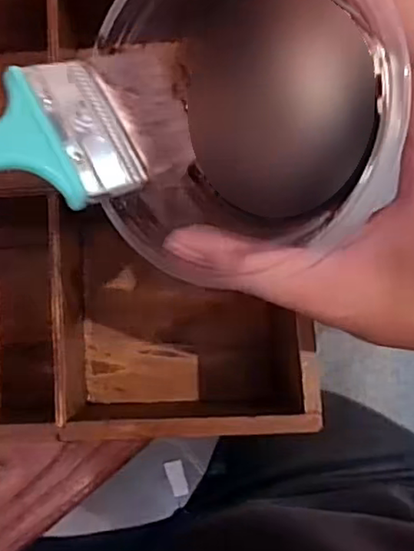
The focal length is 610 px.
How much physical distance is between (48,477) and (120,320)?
10.2 centimetres

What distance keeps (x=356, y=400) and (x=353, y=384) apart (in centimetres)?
1.5

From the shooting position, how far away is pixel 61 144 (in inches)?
7.04

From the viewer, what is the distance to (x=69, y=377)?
1.067 ft

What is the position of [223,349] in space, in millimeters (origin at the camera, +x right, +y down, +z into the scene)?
(7, 44, 363)

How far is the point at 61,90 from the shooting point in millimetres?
186

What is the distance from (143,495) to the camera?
107.3 cm

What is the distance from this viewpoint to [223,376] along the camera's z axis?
0.362m

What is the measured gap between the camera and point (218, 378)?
361 millimetres

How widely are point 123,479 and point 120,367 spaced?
0.682 meters

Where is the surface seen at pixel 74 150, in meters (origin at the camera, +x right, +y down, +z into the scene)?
(-0.041, -0.038, 0.181)

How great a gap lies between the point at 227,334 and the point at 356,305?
149 mm

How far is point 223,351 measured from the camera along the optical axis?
363 mm

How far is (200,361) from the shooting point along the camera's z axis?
363mm

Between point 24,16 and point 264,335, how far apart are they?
0.754 ft

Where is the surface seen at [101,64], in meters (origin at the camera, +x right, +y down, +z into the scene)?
(-0.037, -0.072, 0.203)

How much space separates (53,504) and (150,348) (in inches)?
4.25

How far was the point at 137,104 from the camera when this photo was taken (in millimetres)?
207
